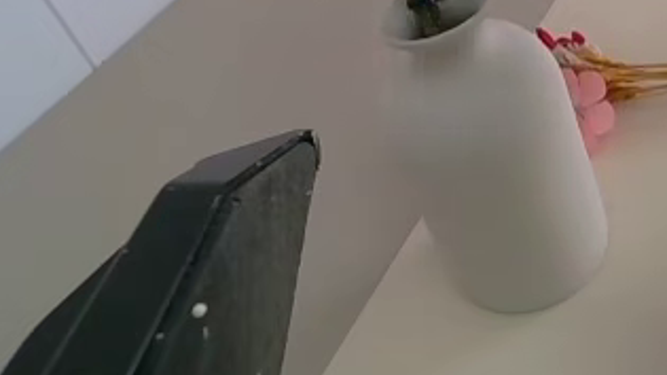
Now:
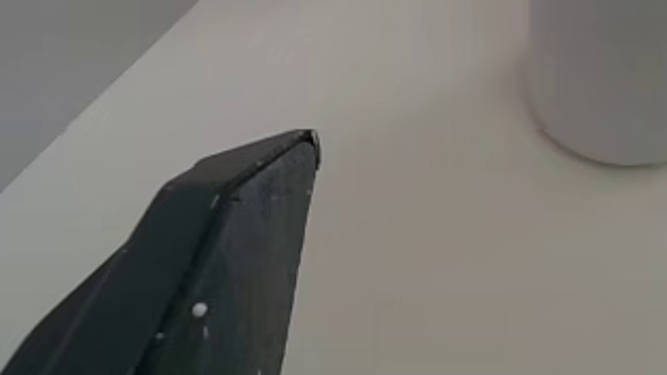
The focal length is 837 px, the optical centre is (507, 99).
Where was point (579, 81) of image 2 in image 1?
out of view
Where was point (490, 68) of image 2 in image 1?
out of view
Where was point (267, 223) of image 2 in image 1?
on the gripper
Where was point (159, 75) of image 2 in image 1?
out of view
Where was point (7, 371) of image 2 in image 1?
on the gripper
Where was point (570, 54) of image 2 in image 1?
out of view
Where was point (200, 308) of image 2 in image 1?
on the gripper
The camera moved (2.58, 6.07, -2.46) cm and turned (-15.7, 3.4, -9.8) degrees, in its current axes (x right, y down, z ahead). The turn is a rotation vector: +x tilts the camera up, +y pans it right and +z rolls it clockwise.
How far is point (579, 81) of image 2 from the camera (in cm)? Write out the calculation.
Same point in image 1: out of view, so can't triangulate
Depth: about 28.4 cm
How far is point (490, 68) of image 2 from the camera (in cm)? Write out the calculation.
Same point in image 1: out of view, so can't triangulate
Depth: about 35.3 cm
